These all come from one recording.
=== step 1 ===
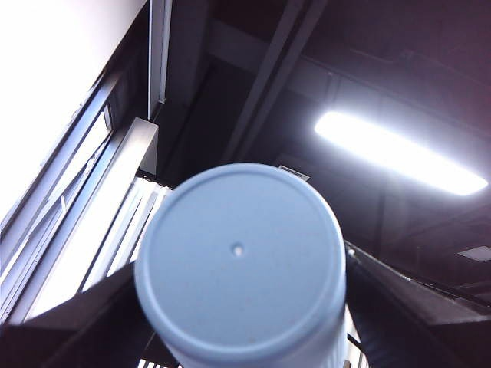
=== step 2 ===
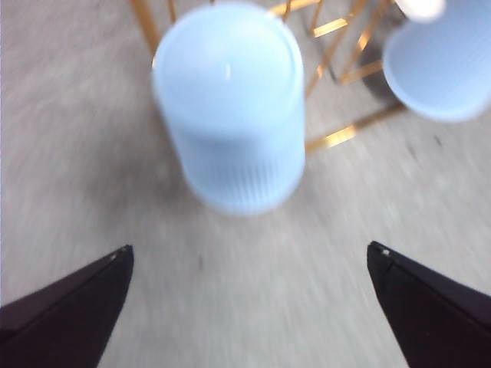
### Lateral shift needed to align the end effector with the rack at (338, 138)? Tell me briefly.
About 7.2 cm right, I think.

